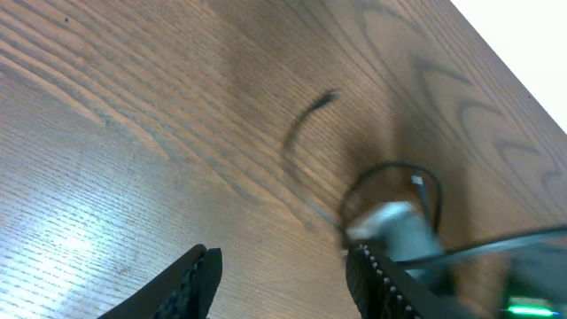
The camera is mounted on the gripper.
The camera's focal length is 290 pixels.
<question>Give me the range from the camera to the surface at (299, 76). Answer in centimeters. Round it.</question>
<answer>Approximately 31 centimeters.</answer>
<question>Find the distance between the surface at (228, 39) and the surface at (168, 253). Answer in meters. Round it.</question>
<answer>Approximately 0.21 meters.</answer>
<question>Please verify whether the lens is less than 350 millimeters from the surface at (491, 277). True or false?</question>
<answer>False.</answer>
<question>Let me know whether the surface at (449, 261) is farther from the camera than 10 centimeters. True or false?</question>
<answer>True.</answer>
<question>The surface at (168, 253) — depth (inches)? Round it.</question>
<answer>Approximately 11 inches.</answer>
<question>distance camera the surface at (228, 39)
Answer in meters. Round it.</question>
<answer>Approximately 0.28 meters.</answer>
